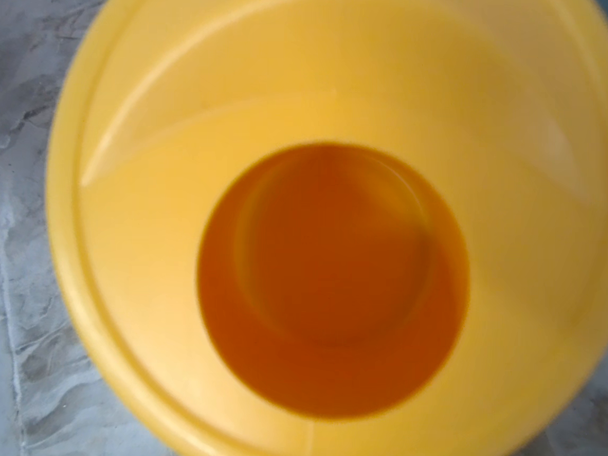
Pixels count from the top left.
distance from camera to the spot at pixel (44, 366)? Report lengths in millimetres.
186 mm from the camera.
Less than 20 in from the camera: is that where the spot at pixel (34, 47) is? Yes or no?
yes
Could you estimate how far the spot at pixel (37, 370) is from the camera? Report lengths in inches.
Approximately 7 in.
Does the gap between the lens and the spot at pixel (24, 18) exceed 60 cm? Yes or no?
no
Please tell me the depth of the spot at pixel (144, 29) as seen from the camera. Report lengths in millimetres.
Approximately 58 mm.
